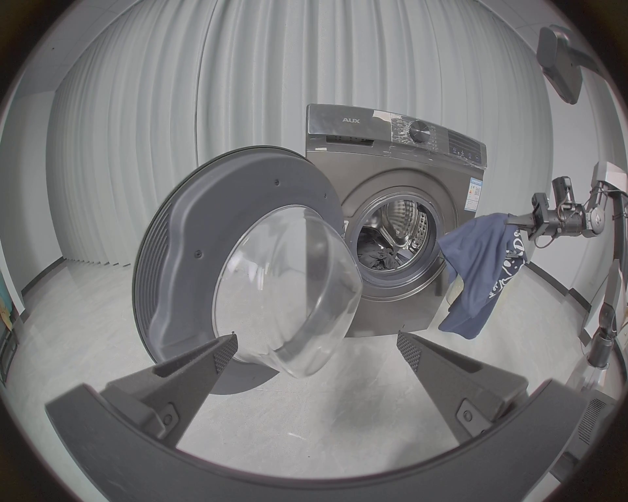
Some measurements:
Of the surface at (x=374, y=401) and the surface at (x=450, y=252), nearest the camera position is the surface at (x=450, y=252).
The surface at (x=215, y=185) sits 6 inches from the camera.
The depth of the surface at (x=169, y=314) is 5 inches.
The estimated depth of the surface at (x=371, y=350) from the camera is 26 inches.
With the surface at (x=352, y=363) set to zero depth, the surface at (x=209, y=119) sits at 4 inches.
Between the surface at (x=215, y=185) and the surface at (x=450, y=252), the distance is 19 inches.
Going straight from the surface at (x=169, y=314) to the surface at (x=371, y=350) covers 30 inches.
